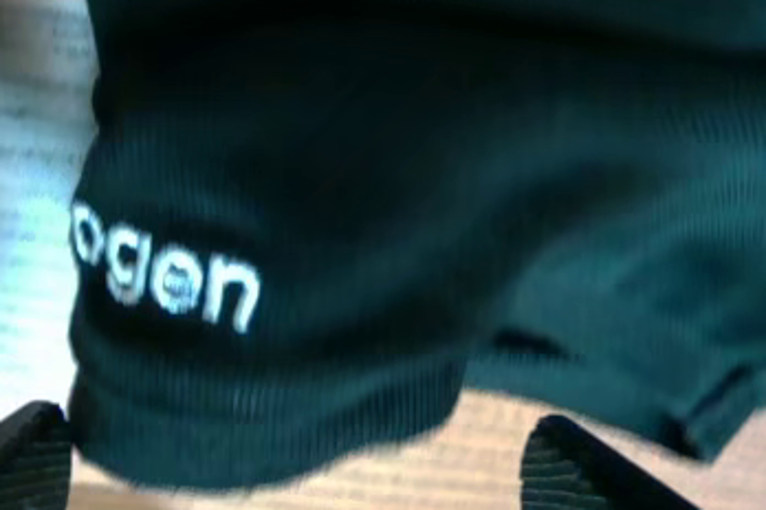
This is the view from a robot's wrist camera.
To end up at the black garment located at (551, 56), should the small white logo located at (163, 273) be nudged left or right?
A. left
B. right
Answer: B
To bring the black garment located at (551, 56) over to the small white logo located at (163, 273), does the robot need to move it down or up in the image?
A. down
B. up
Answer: A
